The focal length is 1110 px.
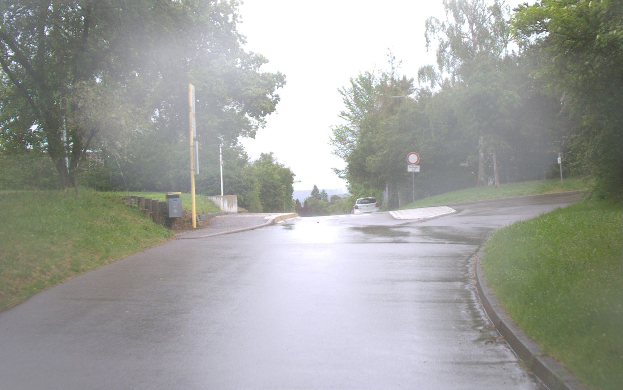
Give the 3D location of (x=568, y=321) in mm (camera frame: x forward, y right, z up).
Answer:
(9166, 2137, -1064)

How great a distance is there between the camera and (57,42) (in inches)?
998

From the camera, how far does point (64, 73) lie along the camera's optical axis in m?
26.6

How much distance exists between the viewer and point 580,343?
8405 mm

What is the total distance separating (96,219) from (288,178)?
156 feet

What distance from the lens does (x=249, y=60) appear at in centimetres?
4659

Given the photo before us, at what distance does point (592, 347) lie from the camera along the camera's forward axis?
8.06 m

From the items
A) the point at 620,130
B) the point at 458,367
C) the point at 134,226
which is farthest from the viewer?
the point at 620,130

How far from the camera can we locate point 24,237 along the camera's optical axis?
15.7 meters

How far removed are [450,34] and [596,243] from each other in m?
40.1

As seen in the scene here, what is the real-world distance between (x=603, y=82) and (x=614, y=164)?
2.05m

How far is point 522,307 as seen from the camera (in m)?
10.5

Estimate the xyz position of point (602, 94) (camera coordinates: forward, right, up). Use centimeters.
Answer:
(2546, 670, 221)

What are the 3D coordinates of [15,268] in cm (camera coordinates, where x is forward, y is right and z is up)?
(1355, -358, -93)

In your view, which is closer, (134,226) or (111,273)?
(111,273)

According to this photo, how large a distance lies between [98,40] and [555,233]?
468 inches

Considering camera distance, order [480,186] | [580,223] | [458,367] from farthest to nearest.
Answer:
[480,186] > [580,223] > [458,367]

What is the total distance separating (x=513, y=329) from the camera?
33.0ft

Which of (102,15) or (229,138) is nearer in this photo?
(102,15)

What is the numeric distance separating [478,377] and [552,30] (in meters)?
16.3

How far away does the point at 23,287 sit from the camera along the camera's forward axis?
12.8 metres

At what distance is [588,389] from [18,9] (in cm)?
2285
